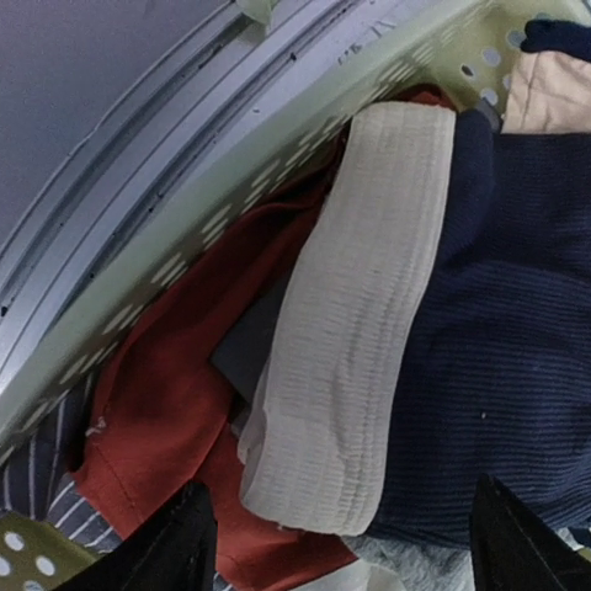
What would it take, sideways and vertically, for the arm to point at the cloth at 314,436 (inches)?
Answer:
left: 0.3 inches and up: 0.6 inches
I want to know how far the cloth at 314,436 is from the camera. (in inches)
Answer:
3.8 inches
